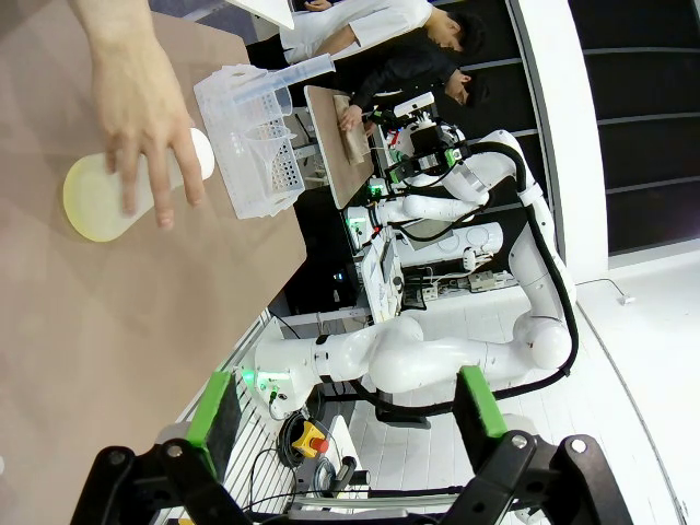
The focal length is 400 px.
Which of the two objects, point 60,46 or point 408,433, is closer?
point 60,46

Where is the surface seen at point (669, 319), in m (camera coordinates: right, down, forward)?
(3.469, 0.543, 3.225)

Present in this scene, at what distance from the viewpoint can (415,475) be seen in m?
2.722

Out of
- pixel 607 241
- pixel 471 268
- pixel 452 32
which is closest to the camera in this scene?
pixel 452 32

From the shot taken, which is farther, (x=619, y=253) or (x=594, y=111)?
(x=619, y=253)

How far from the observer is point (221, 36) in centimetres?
74.2

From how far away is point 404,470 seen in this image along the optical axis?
2.792 meters

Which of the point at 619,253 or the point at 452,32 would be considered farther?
the point at 619,253

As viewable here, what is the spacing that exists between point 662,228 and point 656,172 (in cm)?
81.8

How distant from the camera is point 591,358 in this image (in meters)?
3.246

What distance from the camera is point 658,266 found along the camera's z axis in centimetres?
414.0

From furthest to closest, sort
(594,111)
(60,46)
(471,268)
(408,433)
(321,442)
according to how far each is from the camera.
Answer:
(594,111), (408,433), (471,268), (321,442), (60,46)

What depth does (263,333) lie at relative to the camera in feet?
3.185

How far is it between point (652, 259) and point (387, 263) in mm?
4428

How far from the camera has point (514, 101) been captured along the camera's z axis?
4.296m

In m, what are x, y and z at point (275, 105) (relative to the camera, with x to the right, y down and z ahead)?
(-0.155, -0.349, 0.784)

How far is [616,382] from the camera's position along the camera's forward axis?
9.382 feet

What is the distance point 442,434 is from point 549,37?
14.276ft

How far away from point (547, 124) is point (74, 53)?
4.839m

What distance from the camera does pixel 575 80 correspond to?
371.9 cm

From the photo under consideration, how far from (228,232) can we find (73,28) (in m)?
0.434

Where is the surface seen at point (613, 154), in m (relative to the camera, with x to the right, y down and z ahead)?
(3.298, -1.428, 4.000)

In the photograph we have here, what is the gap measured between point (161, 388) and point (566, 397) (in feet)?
11.162
